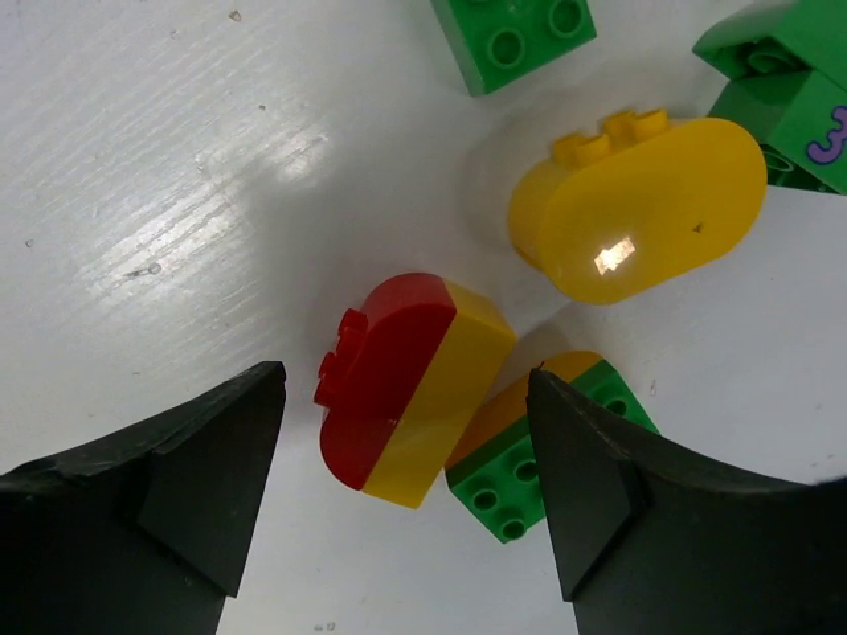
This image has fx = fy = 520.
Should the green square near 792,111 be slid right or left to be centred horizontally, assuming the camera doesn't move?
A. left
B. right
A. left
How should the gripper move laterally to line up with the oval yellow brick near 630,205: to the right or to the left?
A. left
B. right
B. right
